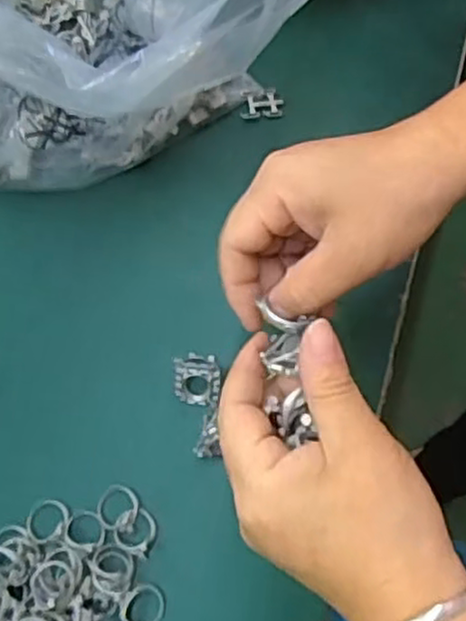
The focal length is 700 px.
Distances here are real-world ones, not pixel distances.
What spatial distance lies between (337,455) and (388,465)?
0.063 feet

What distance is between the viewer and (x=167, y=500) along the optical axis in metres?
0.409

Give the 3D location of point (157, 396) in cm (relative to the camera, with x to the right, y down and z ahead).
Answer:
(-4.3, 4.7, 42.2)

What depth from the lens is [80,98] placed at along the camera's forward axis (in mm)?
340

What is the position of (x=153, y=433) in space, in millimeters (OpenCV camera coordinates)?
(-44, 67, 417)

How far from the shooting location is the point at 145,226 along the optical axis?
1.456 feet

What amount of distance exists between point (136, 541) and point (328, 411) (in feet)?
0.563

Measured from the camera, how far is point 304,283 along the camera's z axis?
292mm

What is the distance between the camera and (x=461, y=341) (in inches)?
43.53

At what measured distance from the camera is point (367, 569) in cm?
25.7

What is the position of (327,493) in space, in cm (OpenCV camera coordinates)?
(3.4, 6.4, 26.4)

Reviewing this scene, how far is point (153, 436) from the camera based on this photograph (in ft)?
1.368

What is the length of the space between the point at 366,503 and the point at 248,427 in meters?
0.053

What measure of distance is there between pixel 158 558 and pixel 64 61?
263mm

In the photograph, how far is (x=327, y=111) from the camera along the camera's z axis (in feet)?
1.562

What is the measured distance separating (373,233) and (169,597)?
0.231 metres

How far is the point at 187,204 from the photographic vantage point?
0.453m
